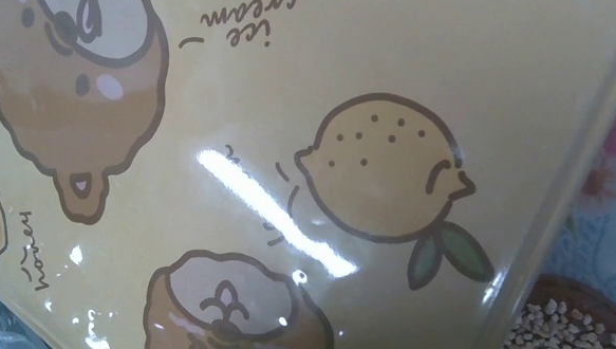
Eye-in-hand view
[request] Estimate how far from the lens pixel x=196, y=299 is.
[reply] Roughly 11.4 centimetres.
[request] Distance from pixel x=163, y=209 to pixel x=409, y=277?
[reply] Somewhere around 6.3 centimetres.
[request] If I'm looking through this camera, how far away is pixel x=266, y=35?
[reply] About 9.6 centimetres.
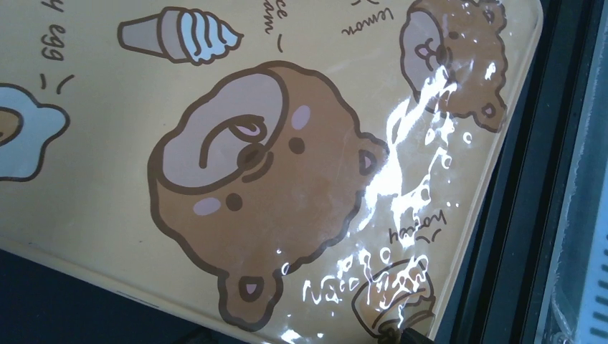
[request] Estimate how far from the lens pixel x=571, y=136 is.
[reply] Roughly 22.1 centimetres.
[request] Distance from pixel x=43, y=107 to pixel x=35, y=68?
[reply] Somewhere around 1.2 centimetres.
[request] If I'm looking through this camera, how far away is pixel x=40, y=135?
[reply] About 9.0 centimetres.
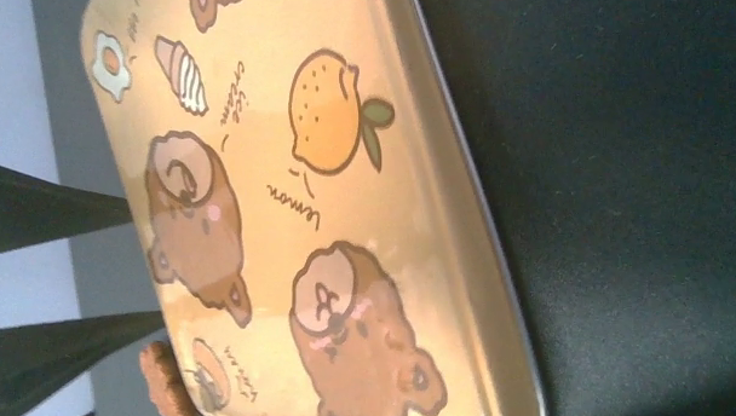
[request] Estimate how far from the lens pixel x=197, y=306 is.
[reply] Roughly 21.3 centimetres.
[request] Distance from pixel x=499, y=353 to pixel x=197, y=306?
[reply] Somewhere around 14.5 centimetres.
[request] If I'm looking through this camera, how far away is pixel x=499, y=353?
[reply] About 10.3 centimetres.
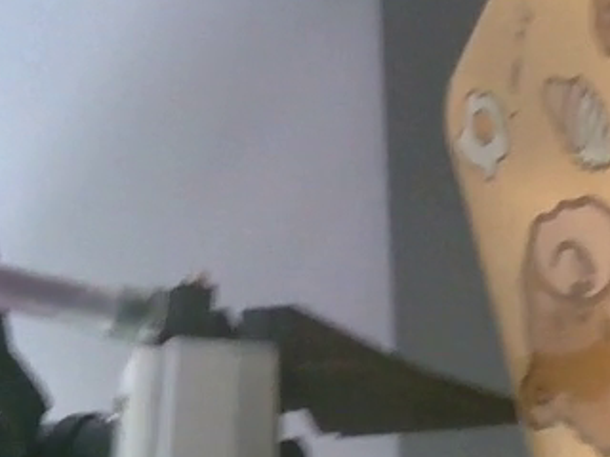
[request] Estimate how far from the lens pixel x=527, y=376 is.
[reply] Roughly 25.0 centimetres.
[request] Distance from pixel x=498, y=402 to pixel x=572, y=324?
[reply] Somewhere around 5.5 centimetres.
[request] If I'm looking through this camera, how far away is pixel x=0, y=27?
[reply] About 50.6 centimetres.
